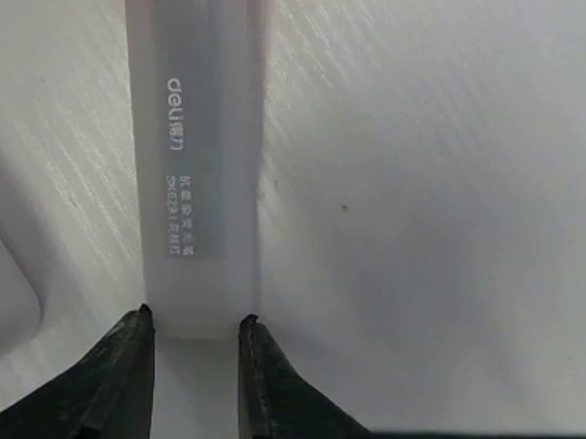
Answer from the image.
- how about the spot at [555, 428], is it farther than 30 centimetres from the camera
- No
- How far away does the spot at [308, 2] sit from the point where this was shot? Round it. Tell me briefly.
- 15 centimetres, roughly.
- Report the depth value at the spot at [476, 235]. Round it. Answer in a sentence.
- It's roughly 15 centimetres from the lens.
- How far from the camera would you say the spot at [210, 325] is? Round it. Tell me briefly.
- About 15 centimetres.
